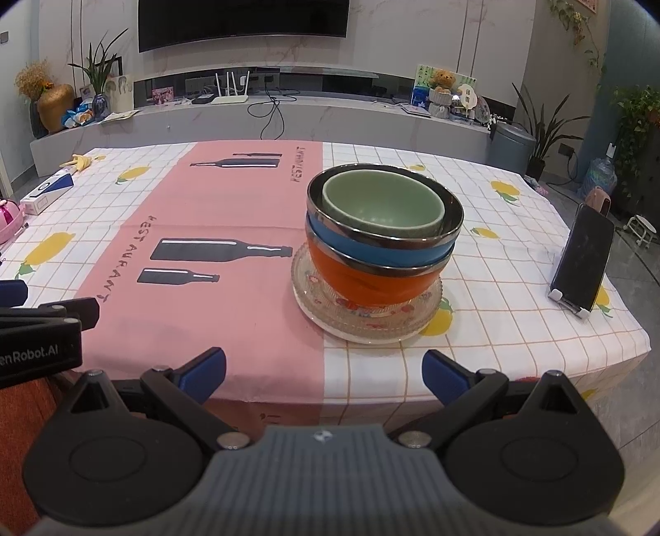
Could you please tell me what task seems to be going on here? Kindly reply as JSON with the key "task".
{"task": "stacking or unstacking tableware on a table"}
Find the distance between the orange bowl at (371, 280) and the white plate at (366, 335). No need to be exact.
Around 59 mm
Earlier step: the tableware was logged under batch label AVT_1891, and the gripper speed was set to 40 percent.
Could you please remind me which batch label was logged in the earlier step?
The batch label logged was AVT_1891.
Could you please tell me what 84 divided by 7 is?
84 divided by 7 is 12.
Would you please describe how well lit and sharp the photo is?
The photo is evenly lit and mostly in clear focus.
Distance, the green bowl at (383, 205) to pixel (499, 392)? No need to be exact.
Around 207 mm
Which is farther away in this picture, the green bowl at (383, 205) or the blue bowl at (371, 247)?
The green bowl
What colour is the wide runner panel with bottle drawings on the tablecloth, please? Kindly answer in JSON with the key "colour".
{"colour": "pink"}
Distance to pixel (185, 81) exceeds distance to pixel (335, 316) by how much? No need to be exact.
Around 1193 mm
